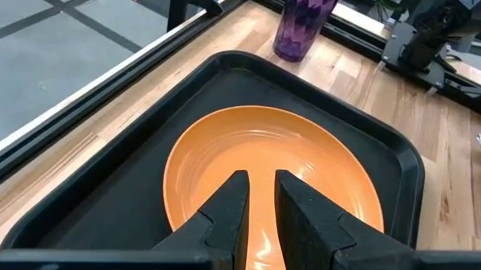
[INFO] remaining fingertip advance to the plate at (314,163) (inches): 11.3
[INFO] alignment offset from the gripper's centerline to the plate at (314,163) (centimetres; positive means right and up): +9.3, -13.0
